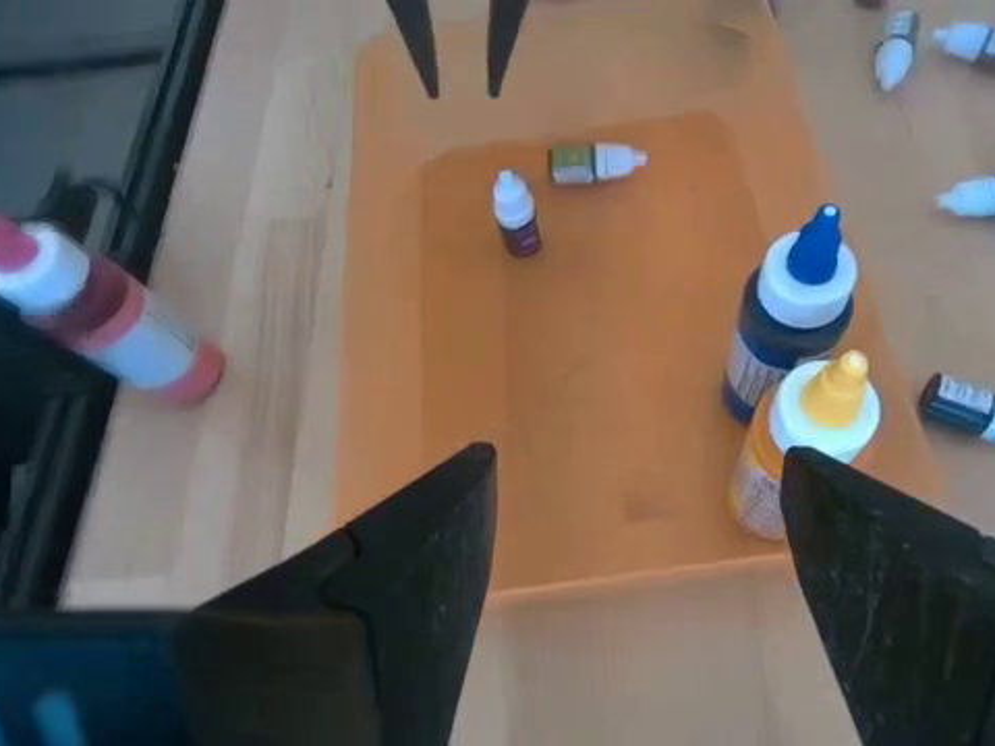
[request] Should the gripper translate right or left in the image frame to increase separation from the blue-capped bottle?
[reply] Left
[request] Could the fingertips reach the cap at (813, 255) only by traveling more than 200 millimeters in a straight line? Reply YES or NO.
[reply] NO
